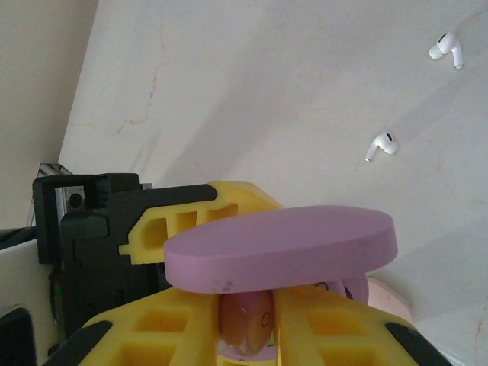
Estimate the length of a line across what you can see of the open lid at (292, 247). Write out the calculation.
Actual span ≈ 5.4 cm
Edge pixels: (166, 262), (394, 235)
Apparent span = √((394 - 166)² + (262 - 235)²) = 230 px
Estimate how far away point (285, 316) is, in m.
0.067
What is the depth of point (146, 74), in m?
0.466
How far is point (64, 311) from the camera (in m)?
0.112
